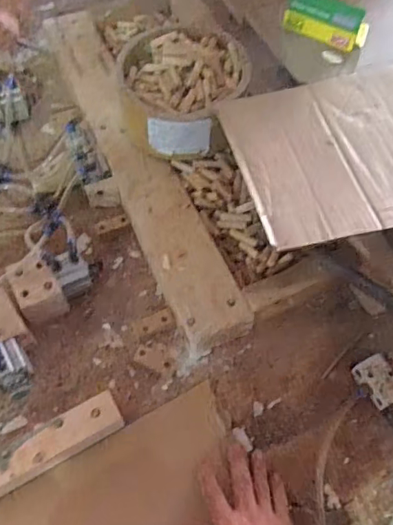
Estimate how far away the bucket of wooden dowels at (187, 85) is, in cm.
82.7
